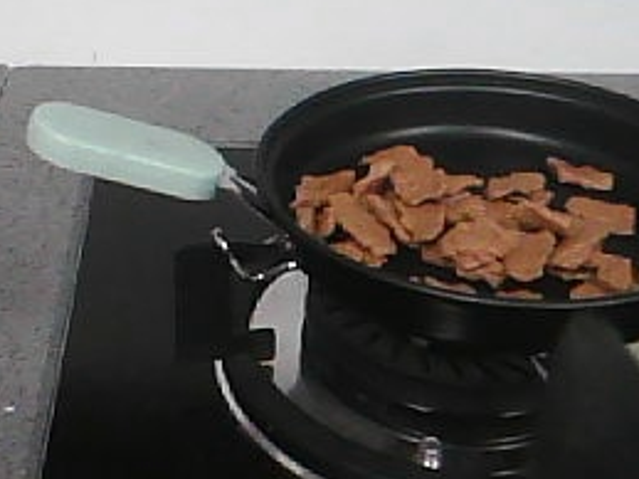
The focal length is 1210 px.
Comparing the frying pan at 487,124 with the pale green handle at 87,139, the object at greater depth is the frying pan.
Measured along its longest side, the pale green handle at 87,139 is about 6.4 centimeters.
